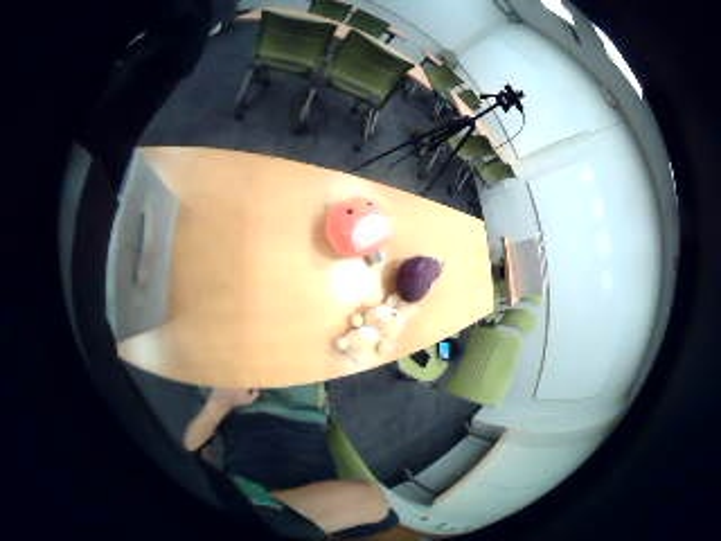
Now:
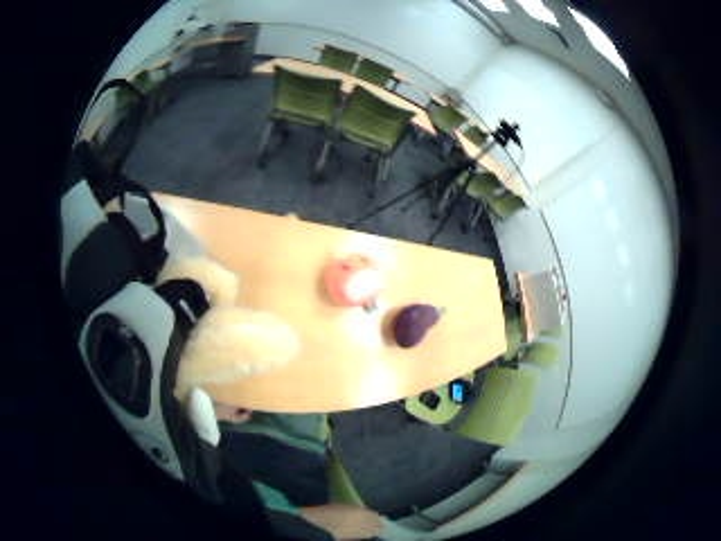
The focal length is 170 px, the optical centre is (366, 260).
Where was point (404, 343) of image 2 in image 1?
[408, 297]
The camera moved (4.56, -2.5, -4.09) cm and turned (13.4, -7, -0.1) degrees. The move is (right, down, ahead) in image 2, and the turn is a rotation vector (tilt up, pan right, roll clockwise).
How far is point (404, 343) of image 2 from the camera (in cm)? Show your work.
Match in image 1: (408, 297)
Lens distortion: small
Without the rotation = (408, 297) rotated by (-13.4, 7, 0.1) degrees = (436, 344)
Disparity in x = 436 - 404 = 32 px
Pixels from centre = 436 - 366 = 70 px
Depth = (focal length · move right - pixels from centre · move ahead) / disparity = (170 · 4.56 - 70 · (-4.09)) / 32 = (775.2 - (-286.3)) / 32 = 1061.5 / 32 = 33.2 cm
